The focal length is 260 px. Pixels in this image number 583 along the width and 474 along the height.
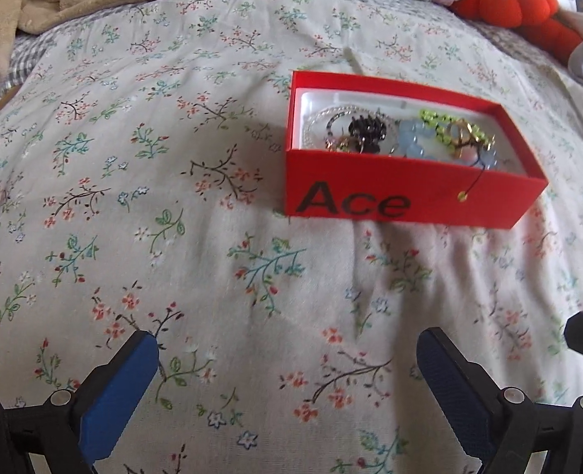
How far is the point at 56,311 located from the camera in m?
0.145

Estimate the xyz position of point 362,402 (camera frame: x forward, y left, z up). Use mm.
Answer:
(138, -37, -85)

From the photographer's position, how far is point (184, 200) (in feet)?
0.644

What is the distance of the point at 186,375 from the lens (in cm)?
14.0

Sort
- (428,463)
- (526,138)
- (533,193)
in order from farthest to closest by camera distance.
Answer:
(526,138) > (533,193) > (428,463)

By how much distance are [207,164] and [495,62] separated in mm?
508

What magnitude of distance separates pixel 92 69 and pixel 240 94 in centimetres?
27.8

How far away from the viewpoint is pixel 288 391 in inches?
5.48

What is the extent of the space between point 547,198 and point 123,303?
1.215 feet

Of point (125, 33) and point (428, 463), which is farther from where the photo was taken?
point (125, 33)

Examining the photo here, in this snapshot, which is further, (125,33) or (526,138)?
(125,33)

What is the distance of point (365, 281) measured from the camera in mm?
180

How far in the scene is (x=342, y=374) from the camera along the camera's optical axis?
147 millimetres

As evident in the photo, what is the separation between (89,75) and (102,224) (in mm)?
299

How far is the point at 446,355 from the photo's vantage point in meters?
0.082

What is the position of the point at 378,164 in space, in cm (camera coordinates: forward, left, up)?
(15.7, -4.7, 4.0)

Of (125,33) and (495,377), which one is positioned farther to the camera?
(125,33)

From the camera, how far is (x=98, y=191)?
0.644ft

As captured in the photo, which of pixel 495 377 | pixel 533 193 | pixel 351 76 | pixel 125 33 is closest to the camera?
pixel 495 377

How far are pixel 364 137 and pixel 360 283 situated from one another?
92mm

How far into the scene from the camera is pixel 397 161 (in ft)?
0.508

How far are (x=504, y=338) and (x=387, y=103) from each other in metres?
0.188

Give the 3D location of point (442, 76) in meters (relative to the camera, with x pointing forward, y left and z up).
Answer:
(0.358, -0.220, 0.233)
